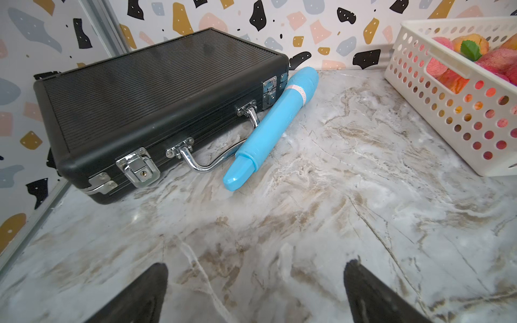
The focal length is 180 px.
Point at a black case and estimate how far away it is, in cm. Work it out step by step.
Pixel: (166, 93)
Endpoints: (51, 148), (286, 77)
Apparent size = sqrt((286 - 51)**2 + (148 - 77)**2) = 245 px
Real size ~ 27.6 cm
Depth = focal length * real size / apparent size = 180 * 27.6 / 245 = 20.3 cm
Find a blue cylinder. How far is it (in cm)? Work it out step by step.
Pixel: (252, 154)
Endpoints: (260, 121), (280, 136)
Apparent size = sqrt((280 - 260)**2 + (136 - 121)**2) = 25 px
Real size ~ 3.0 cm
Depth = focal length * real size / apparent size = 180 * 3.0 / 25 = 21.6 cm
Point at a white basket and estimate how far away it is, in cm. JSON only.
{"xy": [435, 101], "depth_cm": 25.2}
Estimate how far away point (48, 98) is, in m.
0.210
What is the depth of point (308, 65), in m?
0.410
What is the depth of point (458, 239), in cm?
17.0
